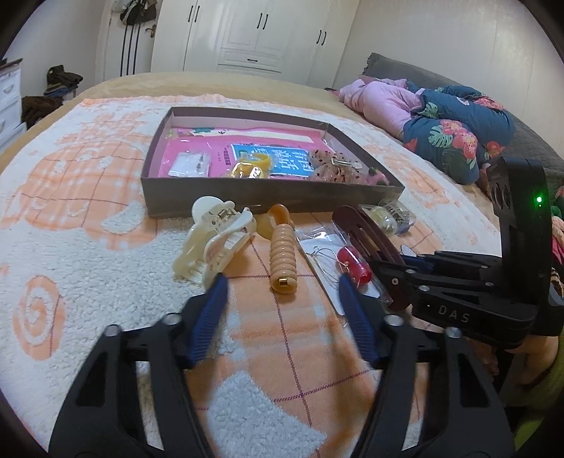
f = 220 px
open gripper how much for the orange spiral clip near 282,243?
17 millimeters
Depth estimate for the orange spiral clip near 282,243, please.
153 millimeters
